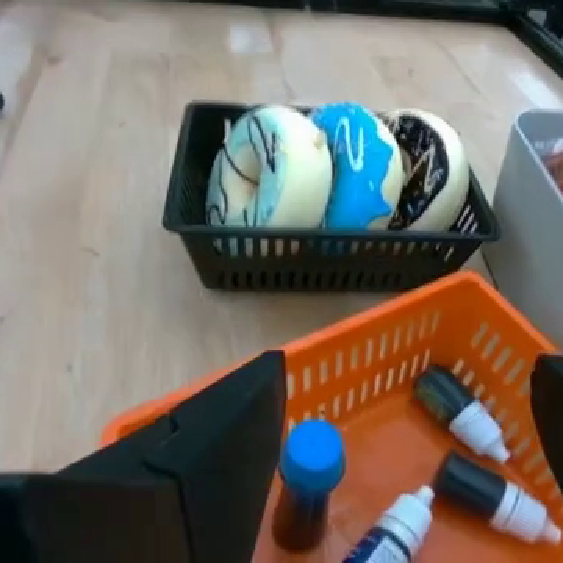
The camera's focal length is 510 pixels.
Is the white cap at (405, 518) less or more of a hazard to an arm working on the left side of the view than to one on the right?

less

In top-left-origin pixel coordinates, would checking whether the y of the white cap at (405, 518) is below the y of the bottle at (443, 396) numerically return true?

no

